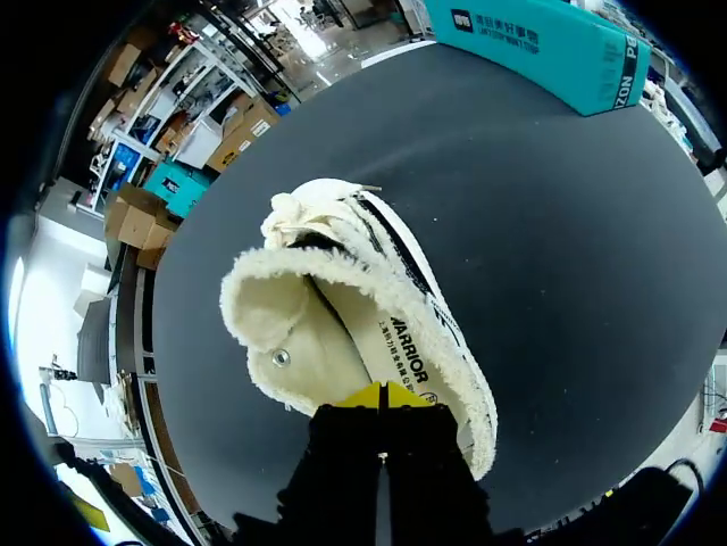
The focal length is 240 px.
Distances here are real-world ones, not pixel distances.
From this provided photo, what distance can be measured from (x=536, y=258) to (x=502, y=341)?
0.069m

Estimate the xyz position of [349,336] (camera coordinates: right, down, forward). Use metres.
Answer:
(-0.022, 0.033, 0.172)

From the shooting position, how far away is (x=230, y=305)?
7.2 cm

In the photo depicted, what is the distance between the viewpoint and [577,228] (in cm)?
14.3

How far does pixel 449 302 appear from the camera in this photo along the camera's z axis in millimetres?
175

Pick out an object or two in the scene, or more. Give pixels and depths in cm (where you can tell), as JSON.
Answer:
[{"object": "insole", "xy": [374, 331], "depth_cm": 16.7}, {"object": "shoe", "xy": [340, 284]}]

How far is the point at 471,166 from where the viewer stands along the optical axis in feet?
0.621

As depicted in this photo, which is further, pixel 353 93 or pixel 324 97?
pixel 324 97

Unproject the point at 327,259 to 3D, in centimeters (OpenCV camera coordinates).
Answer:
(-1.6, -1.0, 7.4)

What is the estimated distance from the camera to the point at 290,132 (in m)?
0.320

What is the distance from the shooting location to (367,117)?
0.257 metres

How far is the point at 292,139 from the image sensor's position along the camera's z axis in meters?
0.310

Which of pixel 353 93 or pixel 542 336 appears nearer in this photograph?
pixel 542 336

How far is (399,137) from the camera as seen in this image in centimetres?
22.8

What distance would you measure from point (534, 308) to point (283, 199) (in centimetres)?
19.2

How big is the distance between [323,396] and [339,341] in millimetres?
45

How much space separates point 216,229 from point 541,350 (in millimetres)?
465

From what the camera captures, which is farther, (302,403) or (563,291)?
(563,291)
